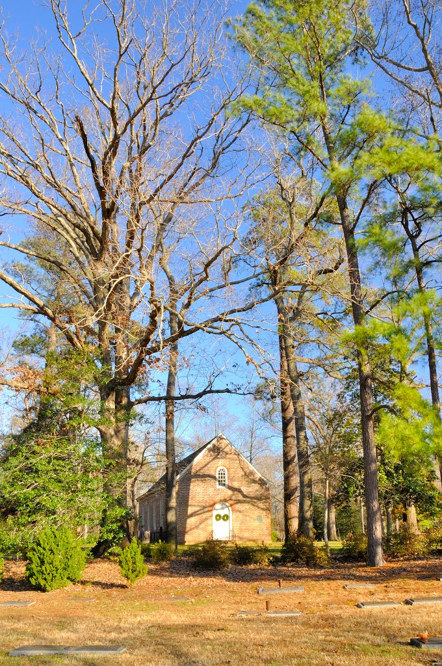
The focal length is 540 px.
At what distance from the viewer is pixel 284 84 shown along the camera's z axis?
15.2 metres

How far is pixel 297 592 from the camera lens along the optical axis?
10.5 metres

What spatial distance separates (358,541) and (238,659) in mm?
11098

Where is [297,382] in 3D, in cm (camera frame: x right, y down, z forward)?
(269, 173, 1895)

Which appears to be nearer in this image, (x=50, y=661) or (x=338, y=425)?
(x=50, y=661)

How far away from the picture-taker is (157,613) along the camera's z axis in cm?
879

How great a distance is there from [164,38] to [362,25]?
17.6 feet

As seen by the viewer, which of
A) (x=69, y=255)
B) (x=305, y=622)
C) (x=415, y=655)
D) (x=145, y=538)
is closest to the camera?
(x=415, y=655)

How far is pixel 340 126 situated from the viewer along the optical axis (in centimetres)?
1452

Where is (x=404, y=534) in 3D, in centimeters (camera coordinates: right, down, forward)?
(533, 585, 1560)

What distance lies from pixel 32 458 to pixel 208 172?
943 cm

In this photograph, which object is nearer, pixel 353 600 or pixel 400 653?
pixel 400 653

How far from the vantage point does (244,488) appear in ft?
98.6

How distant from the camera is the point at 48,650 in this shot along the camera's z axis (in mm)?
5578

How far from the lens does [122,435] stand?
53.6ft

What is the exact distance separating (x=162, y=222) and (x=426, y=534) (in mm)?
12353

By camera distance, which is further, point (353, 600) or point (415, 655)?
point (353, 600)

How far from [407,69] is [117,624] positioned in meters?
13.7

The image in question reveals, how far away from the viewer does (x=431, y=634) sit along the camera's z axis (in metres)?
5.78

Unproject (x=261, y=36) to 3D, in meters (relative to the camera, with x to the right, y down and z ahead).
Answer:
(1.15, -8.35, 15.17)

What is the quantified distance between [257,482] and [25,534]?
774 inches

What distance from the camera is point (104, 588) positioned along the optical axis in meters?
12.0

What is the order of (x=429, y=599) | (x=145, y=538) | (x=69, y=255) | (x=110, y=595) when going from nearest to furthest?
(x=429, y=599) → (x=110, y=595) → (x=69, y=255) → (x=145, y=538)
